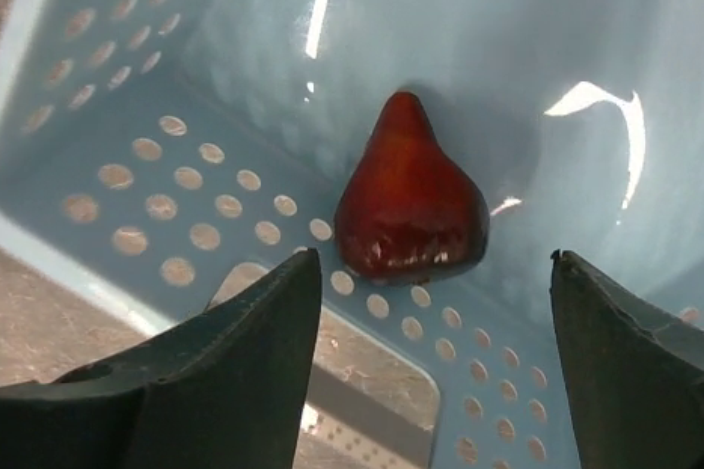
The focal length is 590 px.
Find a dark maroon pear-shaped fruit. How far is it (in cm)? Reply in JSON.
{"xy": [409, 216], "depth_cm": 17.5}
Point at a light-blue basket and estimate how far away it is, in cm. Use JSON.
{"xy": [655, 30], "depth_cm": 17.9}
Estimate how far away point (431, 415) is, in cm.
18.8
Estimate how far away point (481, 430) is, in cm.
19.5
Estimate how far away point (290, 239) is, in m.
0.195
